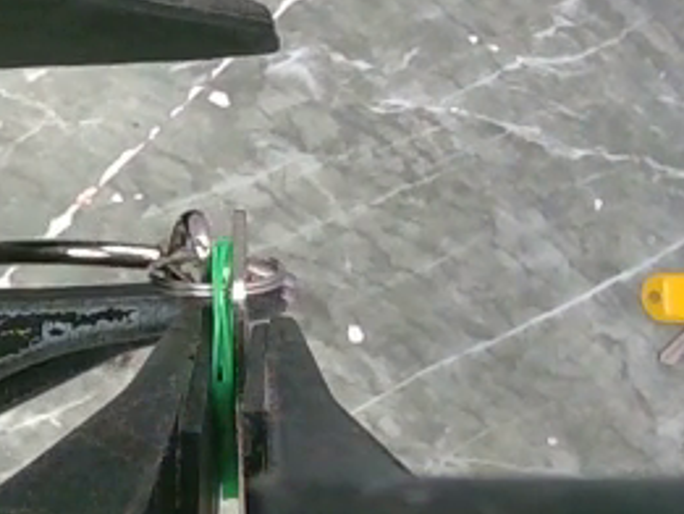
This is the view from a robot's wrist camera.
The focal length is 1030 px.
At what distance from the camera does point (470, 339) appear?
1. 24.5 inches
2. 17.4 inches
2
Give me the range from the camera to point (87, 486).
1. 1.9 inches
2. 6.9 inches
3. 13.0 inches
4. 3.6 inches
4
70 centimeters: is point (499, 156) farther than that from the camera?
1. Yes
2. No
2
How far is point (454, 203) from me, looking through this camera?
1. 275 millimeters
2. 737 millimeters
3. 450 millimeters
3
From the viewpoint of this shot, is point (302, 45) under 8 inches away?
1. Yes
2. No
2
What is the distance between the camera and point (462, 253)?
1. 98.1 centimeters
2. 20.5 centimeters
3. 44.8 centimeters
3
